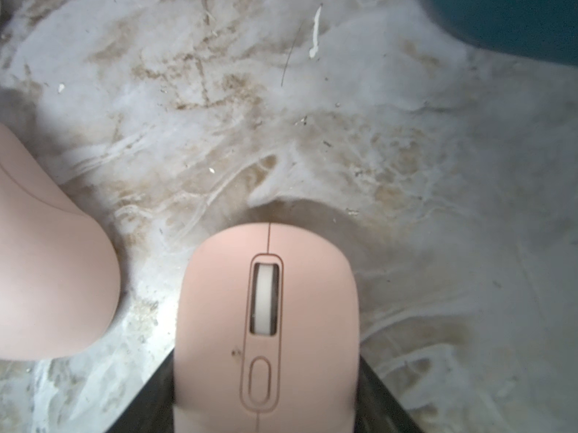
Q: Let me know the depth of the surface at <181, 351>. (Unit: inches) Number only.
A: 2.7
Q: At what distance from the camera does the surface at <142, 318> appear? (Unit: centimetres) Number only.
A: 10.0
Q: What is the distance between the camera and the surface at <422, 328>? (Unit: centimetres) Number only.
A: 10.0
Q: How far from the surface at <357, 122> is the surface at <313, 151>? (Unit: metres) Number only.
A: 0.020
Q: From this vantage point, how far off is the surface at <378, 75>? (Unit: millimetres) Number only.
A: 99
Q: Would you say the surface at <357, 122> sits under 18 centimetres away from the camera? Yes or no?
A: Yes.
